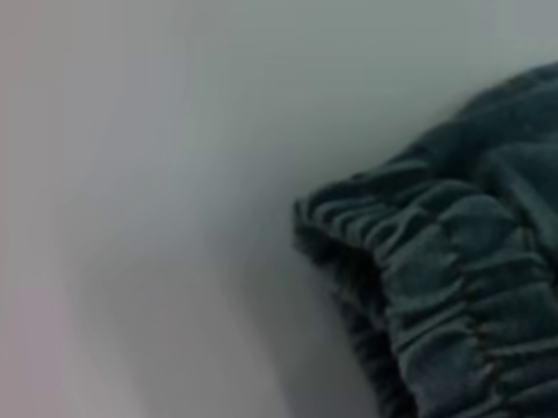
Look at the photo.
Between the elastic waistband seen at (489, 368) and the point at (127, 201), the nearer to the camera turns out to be the elastic waistband seen at (489, 368).
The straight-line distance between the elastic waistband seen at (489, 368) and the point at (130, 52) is 14 cm.
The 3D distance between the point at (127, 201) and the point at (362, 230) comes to 6 cm.
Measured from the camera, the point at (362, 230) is 23 cm away.
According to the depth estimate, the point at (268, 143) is 27 cm from the camera.
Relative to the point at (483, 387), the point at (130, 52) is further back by 6 cm.
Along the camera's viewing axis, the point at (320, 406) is 23 cm out.
